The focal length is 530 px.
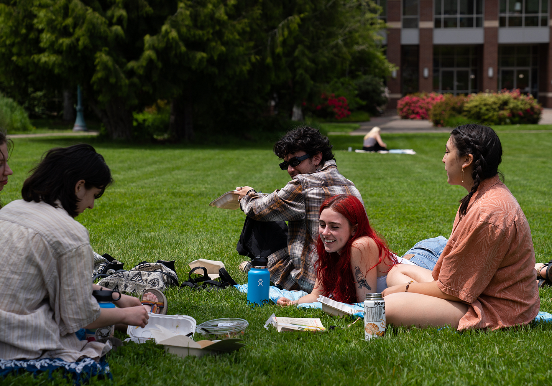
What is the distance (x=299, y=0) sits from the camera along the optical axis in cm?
2261

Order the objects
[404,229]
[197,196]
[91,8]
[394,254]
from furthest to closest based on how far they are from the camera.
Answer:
1. [91,8]
2. [197,196]
3. [404,229]
4. [394,254]

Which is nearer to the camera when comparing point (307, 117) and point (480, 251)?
point (480, 251)

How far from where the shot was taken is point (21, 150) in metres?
17.5

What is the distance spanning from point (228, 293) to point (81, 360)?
1.94 meters

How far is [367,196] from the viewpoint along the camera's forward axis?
417 inches

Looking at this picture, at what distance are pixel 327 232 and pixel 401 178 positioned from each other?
32.1ft

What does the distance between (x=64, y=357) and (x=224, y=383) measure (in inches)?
32.7

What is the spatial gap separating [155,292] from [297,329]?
1050 millimetres

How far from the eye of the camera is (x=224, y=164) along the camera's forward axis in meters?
15.8

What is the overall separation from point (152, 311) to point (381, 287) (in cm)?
174

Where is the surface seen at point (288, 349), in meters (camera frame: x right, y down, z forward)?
(0.08, 0.98, 3.28)

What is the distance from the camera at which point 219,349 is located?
3150 millimetres

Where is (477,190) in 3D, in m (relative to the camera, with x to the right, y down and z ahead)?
(1.27, -0.02, 3.33)

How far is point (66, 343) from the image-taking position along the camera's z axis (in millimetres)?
2699

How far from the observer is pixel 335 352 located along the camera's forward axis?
322 centimetres

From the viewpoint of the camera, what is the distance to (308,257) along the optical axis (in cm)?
451

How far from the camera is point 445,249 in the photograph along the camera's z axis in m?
3.45

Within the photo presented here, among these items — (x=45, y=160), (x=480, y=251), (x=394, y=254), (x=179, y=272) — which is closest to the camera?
(x=45, y=160)

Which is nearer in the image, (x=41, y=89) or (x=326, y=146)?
(x=326, y=146)

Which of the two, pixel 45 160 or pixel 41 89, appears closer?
pixel 45 160

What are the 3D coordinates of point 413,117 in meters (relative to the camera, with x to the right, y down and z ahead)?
(9.94, -5.46, 37.91)

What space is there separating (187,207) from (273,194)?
5209 mm
